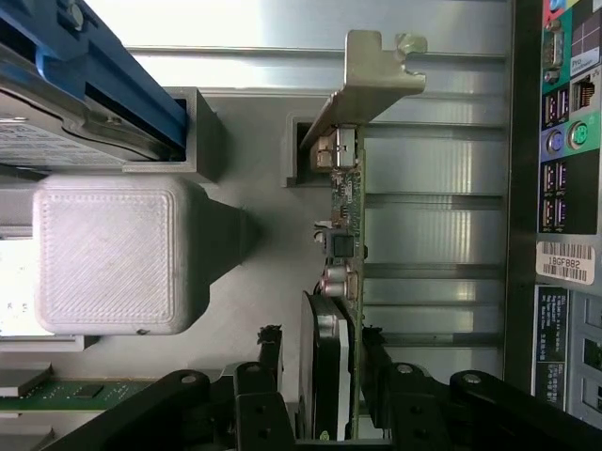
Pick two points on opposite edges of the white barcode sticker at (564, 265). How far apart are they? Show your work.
Physical span ≈ 1.8 cm
Endpoints: (564, 279), (566, 242)
Span in pixels = √((566 − 564)² + (279 − 242)²) = 37 px
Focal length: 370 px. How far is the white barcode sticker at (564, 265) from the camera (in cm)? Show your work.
Depth = focal length × physical span / span in pixels = 370 × 1.8 / 37 = 18.0 cm
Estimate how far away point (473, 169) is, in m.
0.207
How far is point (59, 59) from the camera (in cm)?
7.5
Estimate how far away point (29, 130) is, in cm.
10.8
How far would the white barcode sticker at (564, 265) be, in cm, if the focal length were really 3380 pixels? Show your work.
Depth = focal length × physical span / span in pixels = 3380 × 1.8 / 37 = 164.4 cm
